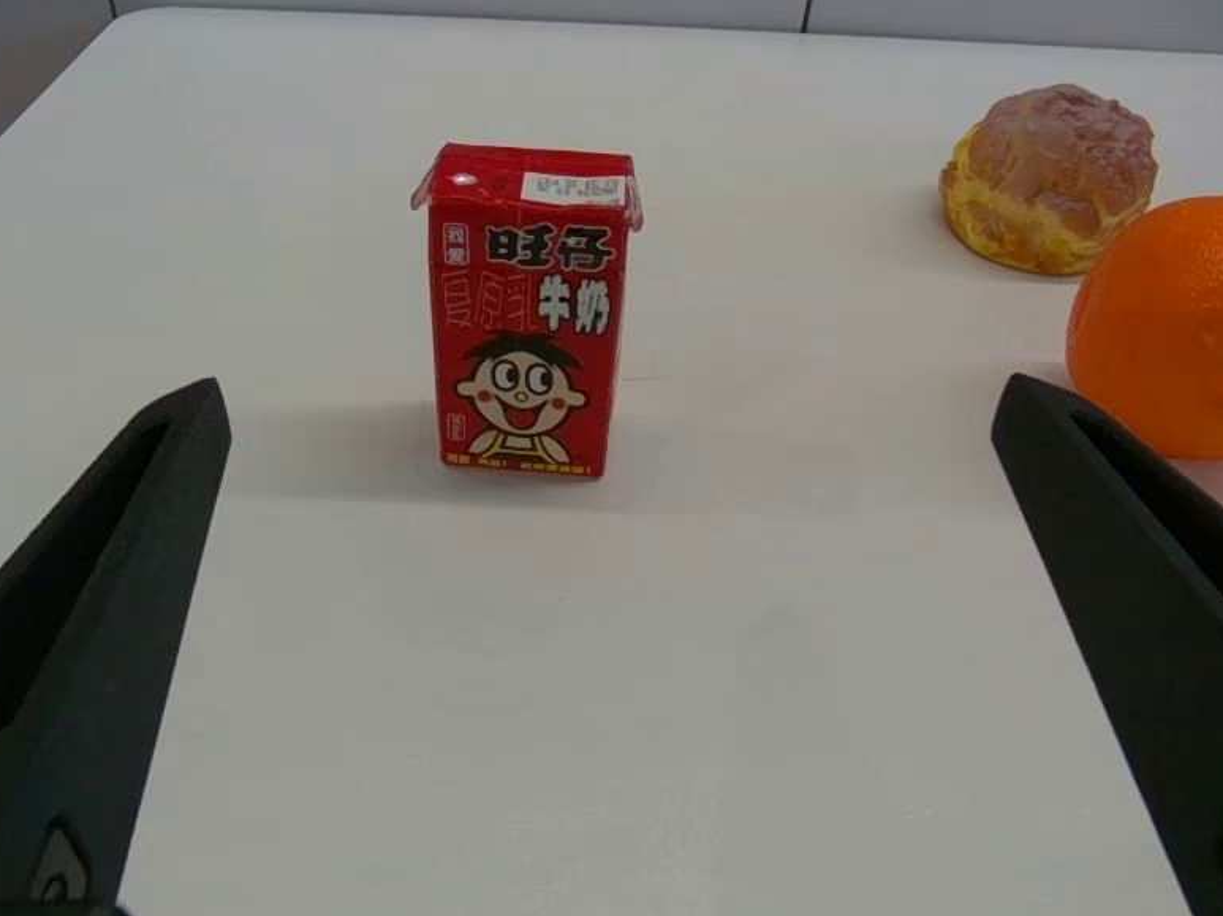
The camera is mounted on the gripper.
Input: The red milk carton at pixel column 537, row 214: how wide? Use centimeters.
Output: I'd estimate 4.9 cm.
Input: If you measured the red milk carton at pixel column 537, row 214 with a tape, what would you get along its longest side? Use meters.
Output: I'd say 0.088 m.
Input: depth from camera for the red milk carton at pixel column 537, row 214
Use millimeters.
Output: Maybe 243 mm.
